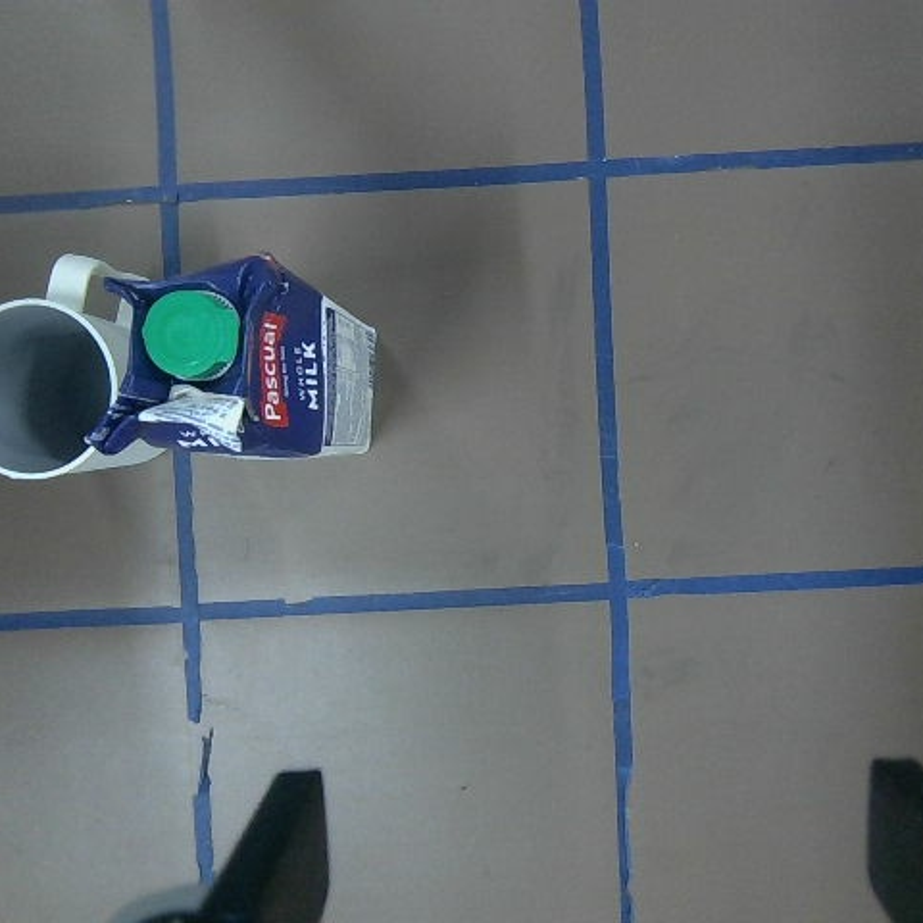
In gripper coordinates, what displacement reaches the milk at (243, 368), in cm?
11.2 cm to the left, 7.3 cm up and 16.5 cm forward
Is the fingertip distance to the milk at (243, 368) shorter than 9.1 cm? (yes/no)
No
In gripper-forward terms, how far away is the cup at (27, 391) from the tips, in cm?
Approximately 31.5 cm
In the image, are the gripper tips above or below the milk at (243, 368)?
Below
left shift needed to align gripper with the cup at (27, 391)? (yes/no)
Yes
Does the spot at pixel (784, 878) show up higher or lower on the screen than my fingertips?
Lower
